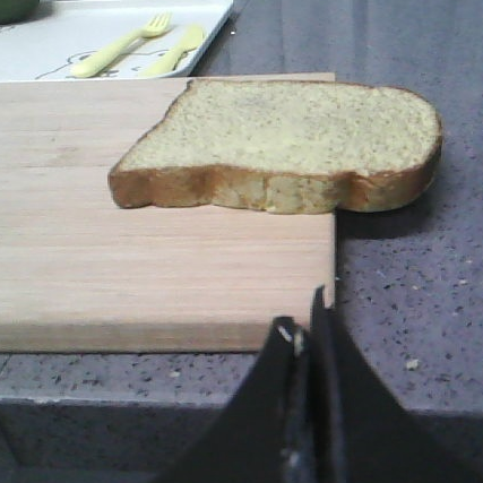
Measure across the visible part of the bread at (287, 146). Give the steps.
Real size ~ 14.3 cm
Edges: (134, 145), (440, 148)
Size in pixels = sqrt((440 - 134)**2 + (148 - 145)**2) = 306 px
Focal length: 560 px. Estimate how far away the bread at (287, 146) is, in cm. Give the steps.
Depth = focal length * real size / size in pixels = 560 * 14.3 / 306 = 26.2 cm
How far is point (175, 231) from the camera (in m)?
0.233
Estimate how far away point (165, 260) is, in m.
0.216
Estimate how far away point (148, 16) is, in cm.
60.2
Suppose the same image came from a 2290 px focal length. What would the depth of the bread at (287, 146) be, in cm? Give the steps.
Depth = focal length * real size / size in pixels = 2290 * 14.3 / 306 = 107.0 cm
